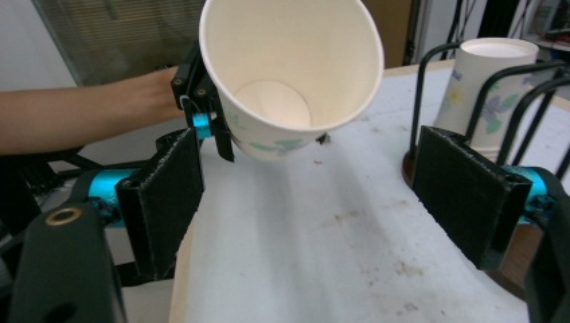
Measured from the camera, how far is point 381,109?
450mm

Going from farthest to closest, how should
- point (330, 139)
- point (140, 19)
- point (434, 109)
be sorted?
point (140, 19), point (434, 109), point (330, 139)

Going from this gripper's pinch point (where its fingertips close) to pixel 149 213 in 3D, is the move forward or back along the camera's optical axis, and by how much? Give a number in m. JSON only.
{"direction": "back", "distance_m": 0.043}

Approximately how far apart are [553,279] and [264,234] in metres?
0.23

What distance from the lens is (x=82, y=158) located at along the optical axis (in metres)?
1.59

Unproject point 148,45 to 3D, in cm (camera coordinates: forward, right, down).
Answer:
(234.9, -109.9, -93.7)

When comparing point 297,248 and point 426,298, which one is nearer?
point 426,298

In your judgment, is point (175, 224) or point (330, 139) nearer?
point (175, 224)

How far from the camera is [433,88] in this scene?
19.37 inches

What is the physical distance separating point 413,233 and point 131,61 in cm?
267.7

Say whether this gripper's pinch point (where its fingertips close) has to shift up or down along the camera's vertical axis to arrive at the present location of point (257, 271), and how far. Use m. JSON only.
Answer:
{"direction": "down", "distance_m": 0.085}

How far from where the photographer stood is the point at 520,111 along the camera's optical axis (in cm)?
18.4

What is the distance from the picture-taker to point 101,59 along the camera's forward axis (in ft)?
7.62

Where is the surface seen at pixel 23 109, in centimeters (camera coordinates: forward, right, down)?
(34.5, -31.1, -6.1)

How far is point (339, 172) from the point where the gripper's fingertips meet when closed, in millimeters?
230

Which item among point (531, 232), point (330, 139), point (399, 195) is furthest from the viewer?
point (330, 139)

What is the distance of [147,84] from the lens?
0.34 metres

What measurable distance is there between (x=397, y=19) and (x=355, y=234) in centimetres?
192.3

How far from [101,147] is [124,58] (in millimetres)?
860

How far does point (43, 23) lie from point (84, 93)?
2469mm

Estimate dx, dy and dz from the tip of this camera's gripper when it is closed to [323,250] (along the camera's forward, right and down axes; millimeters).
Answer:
(140, 25, 71)

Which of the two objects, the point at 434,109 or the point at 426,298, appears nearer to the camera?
the point at 426,298

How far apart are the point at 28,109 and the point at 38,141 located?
4.1 centimetres

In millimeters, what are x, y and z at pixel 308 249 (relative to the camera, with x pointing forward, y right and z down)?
(255, 21, 77)

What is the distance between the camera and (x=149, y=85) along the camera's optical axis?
34.1cm

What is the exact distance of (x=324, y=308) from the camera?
21.2 centimetres

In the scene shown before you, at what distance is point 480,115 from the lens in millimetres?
241
